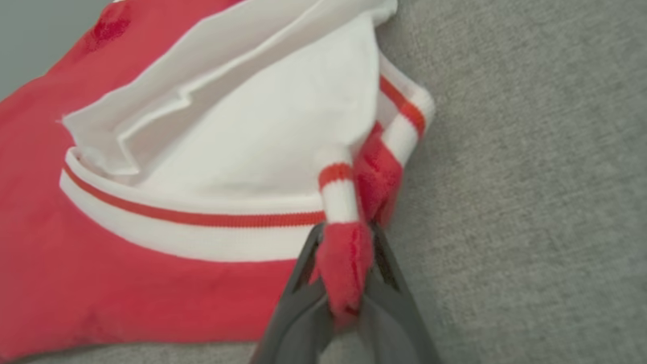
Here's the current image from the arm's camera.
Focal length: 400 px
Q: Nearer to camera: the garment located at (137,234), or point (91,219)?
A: garment located at (137,234)
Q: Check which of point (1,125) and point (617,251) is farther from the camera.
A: point (1,125)
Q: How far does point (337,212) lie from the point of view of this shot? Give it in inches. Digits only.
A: 3.5
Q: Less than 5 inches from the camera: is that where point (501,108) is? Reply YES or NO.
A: YES
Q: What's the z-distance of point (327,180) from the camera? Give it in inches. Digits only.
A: 3.6
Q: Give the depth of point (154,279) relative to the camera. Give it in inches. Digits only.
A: 4.7
